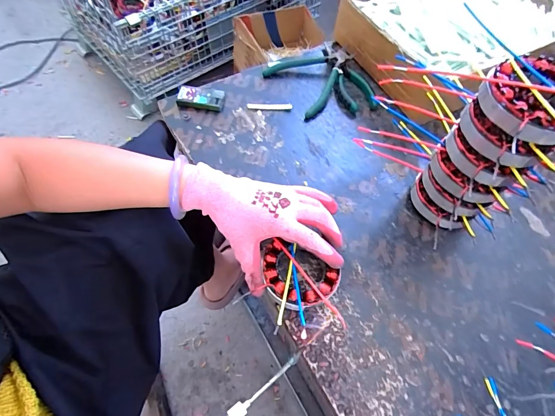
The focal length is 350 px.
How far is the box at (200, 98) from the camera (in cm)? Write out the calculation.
Opposite edges: (177, 94), (224, 102)
Physical size ≈ 7.3 cm
Size in the image = √((224 − 177)² + (102 − 94)²) = 48 px
Distance from the camera = focal length × physical size / size in the image = 350 × 7.3 / 48 = 53.2 cm
